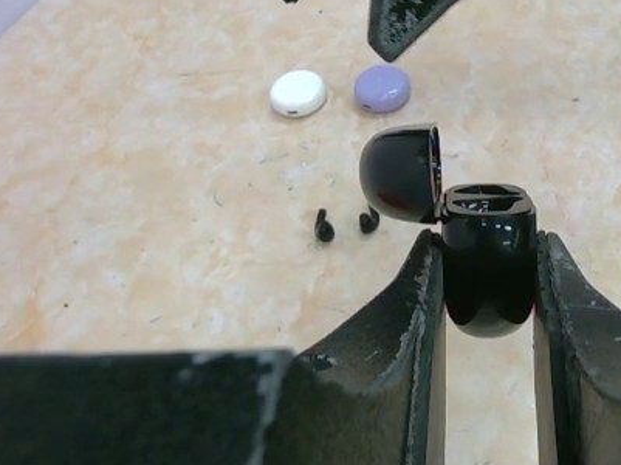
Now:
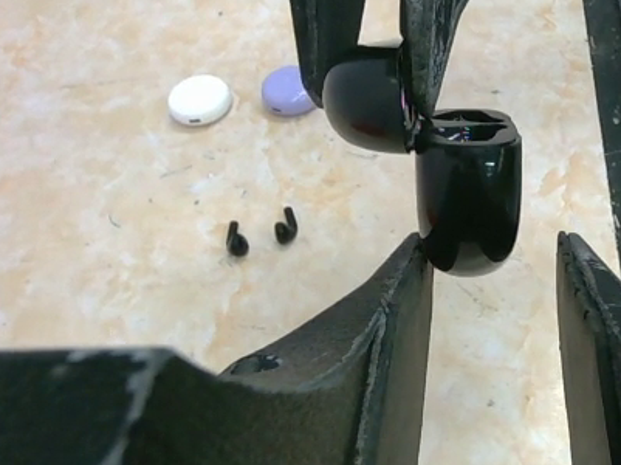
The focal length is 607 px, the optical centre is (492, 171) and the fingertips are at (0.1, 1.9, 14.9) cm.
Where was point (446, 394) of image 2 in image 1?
[509, 389]
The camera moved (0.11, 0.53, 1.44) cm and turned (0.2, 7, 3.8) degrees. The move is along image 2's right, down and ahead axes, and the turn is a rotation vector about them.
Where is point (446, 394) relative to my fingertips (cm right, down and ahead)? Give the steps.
Match in image 1: (509, 389)
Lens distortion: small
Corrected for the turn = (509, 389) rotated by (-0.2, -7, -3.8) degrees = (449, 393)
Shift in x = 449 - 446 = 3 px, too small to triangulate
Depth by eye ≈ 35.3 cm
Right of the camera = (x - centre x) * depth / focal length = (446 - 492) * 35.3 / 607 = -2.7 cm
Down from the camera = (y - centre y) * depth / focal length = (394 - 171) * 35.3 / 607 = 13.0 cm
Offset = (right, down, depth) - fingertips = (-2.7, 13.0, 35.3) - (0.1, 1.9, 14.9) = (-2.8, 11.1, 20.4) cm
Between the fingers? no
